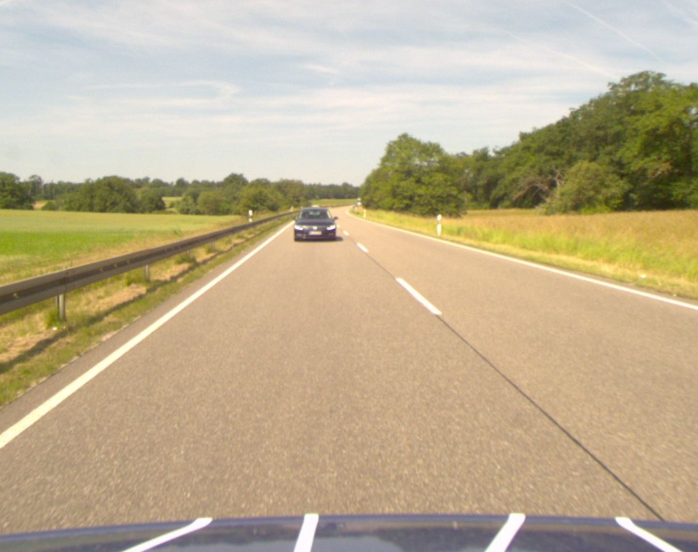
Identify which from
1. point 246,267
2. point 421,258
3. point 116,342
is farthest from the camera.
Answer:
point 421,258

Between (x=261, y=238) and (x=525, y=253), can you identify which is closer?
(x=525, y=253)

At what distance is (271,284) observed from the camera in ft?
42.5

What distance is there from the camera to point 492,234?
2822 cm

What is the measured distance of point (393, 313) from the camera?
9351 mm

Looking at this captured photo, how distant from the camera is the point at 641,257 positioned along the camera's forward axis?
15.6 metres

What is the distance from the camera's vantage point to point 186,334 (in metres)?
8.08

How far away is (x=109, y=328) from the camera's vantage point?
26.8ft

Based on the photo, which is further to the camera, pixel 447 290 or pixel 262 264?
pixel 262 264

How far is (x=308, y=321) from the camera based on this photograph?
8829 mm

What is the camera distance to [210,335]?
316 inches

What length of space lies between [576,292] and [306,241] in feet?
53.3

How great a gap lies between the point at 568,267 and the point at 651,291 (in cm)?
434

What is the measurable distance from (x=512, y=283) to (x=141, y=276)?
7447 millimetres

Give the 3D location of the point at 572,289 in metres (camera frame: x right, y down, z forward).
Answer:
(4.19, 0.19, 11.96)

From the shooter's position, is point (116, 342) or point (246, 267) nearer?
point (116, 342)

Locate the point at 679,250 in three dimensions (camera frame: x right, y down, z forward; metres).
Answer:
(8.71, -0.75, 16.83)

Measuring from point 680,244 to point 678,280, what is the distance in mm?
5243

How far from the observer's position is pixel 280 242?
1036 inches

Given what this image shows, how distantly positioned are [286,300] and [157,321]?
258 centimetres

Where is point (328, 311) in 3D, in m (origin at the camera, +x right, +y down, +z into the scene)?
(-0.37, 0.51, 9.50)

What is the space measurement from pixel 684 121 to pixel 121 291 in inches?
3377

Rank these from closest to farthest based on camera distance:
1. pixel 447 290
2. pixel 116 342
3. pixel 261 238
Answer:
1. pixel 116 342
2. pixel 447 290
3. pixel 261 238
